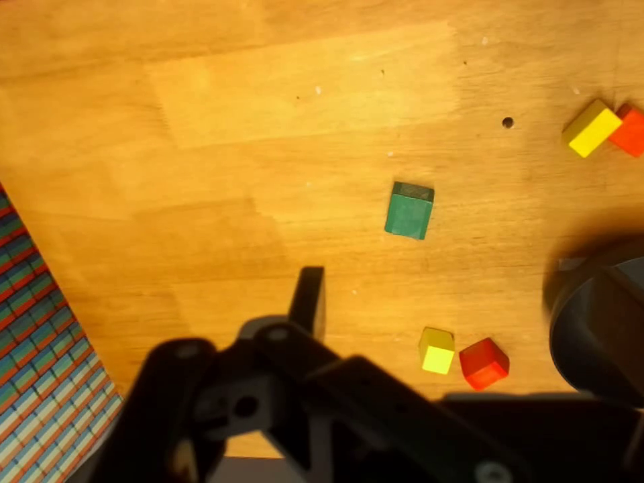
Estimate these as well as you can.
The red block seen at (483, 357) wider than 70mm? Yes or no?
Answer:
no
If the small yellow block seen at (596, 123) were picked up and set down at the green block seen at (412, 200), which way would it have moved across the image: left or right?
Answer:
left
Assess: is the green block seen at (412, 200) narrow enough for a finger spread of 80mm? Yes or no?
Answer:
yes
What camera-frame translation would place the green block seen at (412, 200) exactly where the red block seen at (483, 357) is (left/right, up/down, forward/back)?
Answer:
81mm right; 157mm down; 86mm forward
